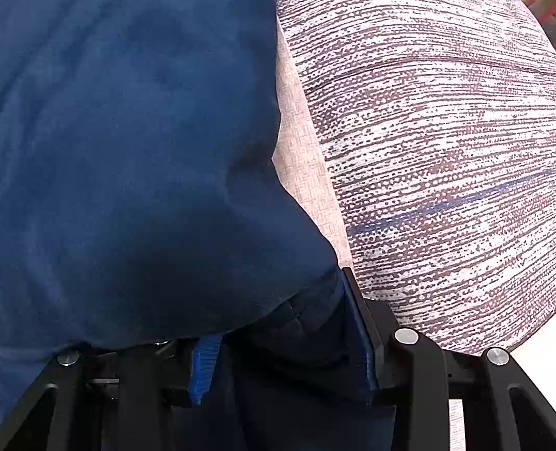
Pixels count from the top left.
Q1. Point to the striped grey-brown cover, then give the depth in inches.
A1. <438, 118>, 5.0 inches

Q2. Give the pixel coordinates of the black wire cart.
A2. black wire cart not visible

